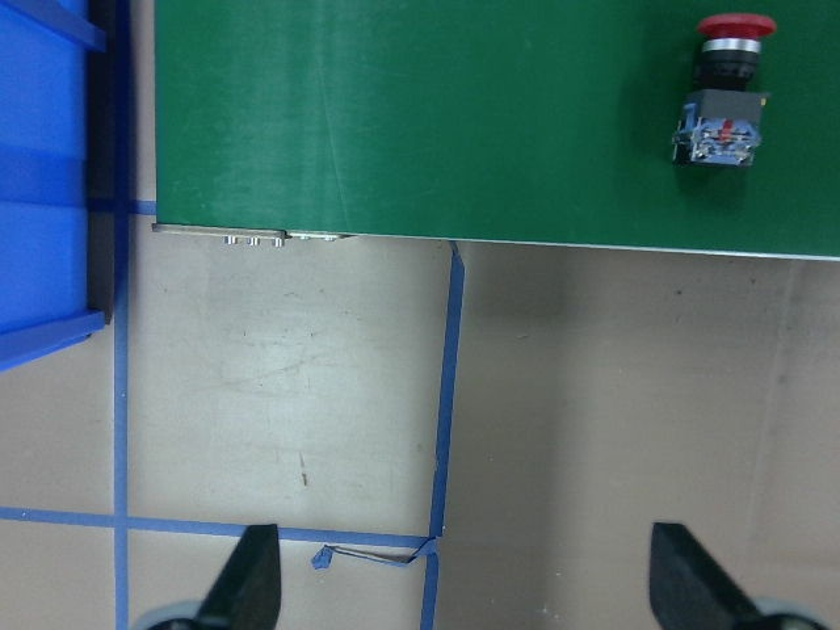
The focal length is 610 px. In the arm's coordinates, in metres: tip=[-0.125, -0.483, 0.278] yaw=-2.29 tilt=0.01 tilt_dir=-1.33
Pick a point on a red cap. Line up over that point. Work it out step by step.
Red cap: pixel (725, 25)
Where the gripper would land: (440, 356)
Offset right in the picture: about 0.153 m
Offset up in the picture: about 0.193 m
Picture right, in the arm's axes = (cos(yaw), sin(yaw)) = (cos(-2.29), sin(-2.29)) = (-0.659, -0.752)
Picture up, in the arm's axes = (-sin(yaw), cos(yaw)) = (0.752, -0.659)
Move = offset right * picture right + offset up * picture up = 0.153 * (-0.659, -0.752) + 0.193 * (0.752, -0.659) = (0.044, -0.242) m
New position = tip + move = (-0.125, -0.483) + (0.044, -0.242) = (-0.081, -0.725) m
Distance to move = sqrt(0.044^2 + (-0.242)^2) = 0.246 m
Already lined up (within 0.02 m)? 0.246 >= 0.02, so no
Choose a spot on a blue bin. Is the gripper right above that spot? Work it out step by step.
Blue bin: pixel (47, 36)
Where the gripper would land: (440, 356)
Offset right in the picture: about -0.231 m
Offset up in the picture: about 0.209 m
Picture right, in the arm's axes = (cos(yaw), sin(yaw)) = (cos(-2.29), sin(-2.29)) = (-0.659, -0.752)
Picture up, in the arm's axes = (-sin(yaw), cos(yaw)) = (0.752, -0.659)
Move = offset right * picture right + offset up * picture up = -0.231 * (-0.659, -0.752) + 0.209 * (0.752, -0.659) = (0.309, 0.036) m
New position = tip + move = (-0.125, -0.483) + (0.309, 0.036) = (0.184, -0.447) m
Distance to move = sqrt(0.309^2 + 0.036^2) = 0.311 m
Lined up (within 0.02 m)? 0.311 >= 0.02, so no
